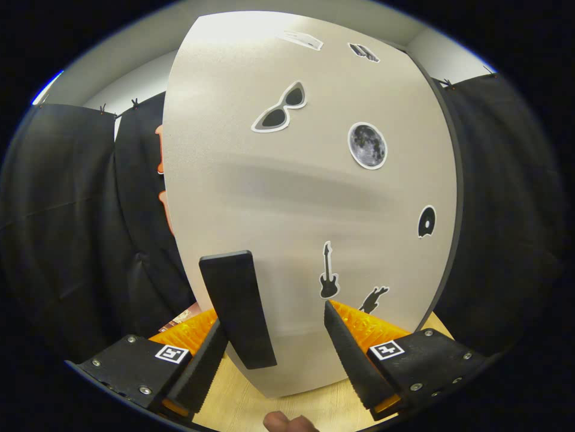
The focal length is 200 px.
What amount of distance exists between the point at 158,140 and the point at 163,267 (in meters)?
0.734

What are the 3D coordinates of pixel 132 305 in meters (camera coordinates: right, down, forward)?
(-0.810, 0.526, 0.673)

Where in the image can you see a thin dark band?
(460,198)

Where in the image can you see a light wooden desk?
(244, 402)

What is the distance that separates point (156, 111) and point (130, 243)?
0.810 meters

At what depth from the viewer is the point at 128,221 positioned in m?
0.762

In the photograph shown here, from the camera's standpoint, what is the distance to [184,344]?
0.237 feet

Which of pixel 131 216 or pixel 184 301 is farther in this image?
pixel 184 301

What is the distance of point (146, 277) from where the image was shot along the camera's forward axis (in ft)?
2.593

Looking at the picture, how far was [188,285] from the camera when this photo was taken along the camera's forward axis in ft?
2.828

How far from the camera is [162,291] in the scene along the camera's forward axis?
0.827 m

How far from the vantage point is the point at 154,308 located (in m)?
0.770

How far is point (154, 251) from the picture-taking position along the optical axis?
812mm

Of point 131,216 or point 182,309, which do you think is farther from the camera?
point 182,309

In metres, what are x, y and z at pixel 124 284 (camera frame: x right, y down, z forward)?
(-0.829, 0.392, 0.675)

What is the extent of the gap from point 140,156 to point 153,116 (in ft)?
0.860

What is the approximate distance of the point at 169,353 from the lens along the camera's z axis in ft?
0.180

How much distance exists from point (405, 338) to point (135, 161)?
114.7 cm
